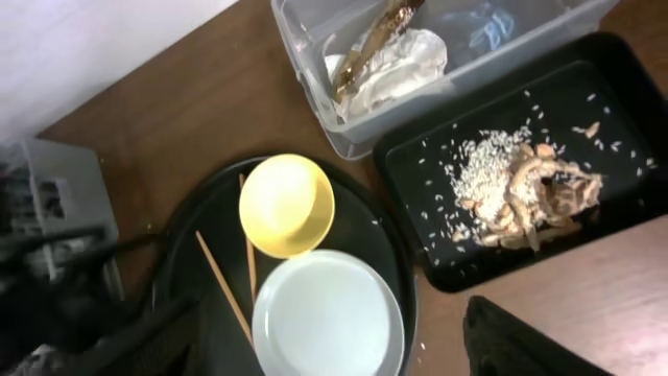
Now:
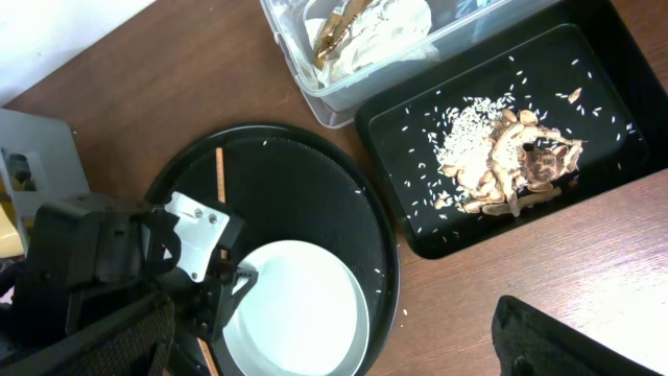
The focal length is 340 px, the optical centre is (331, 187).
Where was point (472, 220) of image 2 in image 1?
[490, 254]
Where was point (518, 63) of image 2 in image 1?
[534, 97]
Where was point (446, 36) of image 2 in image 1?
[464, 74]
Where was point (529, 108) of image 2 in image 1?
[546, 142]
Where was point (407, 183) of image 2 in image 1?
[424, 214]
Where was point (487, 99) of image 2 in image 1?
[504, 133]
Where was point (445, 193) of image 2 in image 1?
[462, 226]
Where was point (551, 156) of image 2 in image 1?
[570, 190]
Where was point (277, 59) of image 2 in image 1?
[297, 92]
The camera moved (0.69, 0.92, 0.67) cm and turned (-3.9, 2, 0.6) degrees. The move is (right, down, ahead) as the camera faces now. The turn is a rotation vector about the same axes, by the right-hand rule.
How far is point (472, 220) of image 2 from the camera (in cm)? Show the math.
Match in image 1: (490, 254)
Lens distortion: small
Corrected for the turn = (490, 254) rotated by (3.9, -2, -0.6) degrees = (475, 228)
Shift in y = 228 − 220 = 8 px, too small to triangulate
Depth by eye ≈ 37.6 cm
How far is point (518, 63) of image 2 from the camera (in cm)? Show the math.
Match in image 1: (534, 97)
Lens distortion: small
Corrected for the turn = (534, 97) rotated by (3.9, -2, -0.6) degrees = (521, 72)
Shift in y = 72 − 63 = 9 px, too small to triangulate
Depth by eye ≈ 37.6 cm
